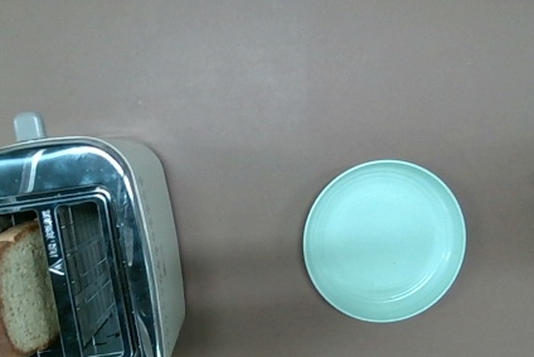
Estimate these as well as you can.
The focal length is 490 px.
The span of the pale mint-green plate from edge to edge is 20.0 centimetres.
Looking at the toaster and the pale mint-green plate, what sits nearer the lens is the toaster.
